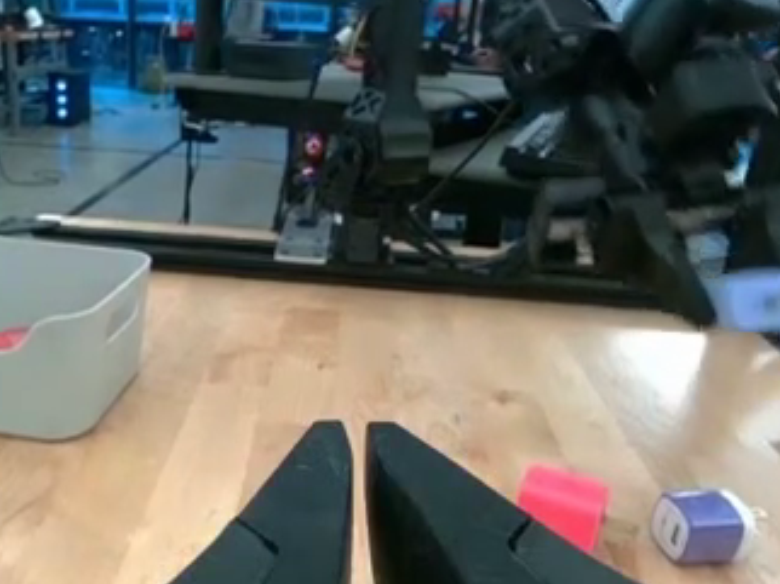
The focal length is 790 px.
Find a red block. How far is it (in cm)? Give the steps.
Location: (560, 497)
Endpoints: (518, 494), (602, 518)
Size in the image = sqrt((602 - 518)**2 + (518 - 494)**2) = 87 px
True size ~ 4.2 cm
Distance from the camera = focal length * true size / size in the image = 790 * 4.2 / 87 = 38.1 cm
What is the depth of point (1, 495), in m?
0.435
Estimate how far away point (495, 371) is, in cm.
62.3
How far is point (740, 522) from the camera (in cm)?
40.0
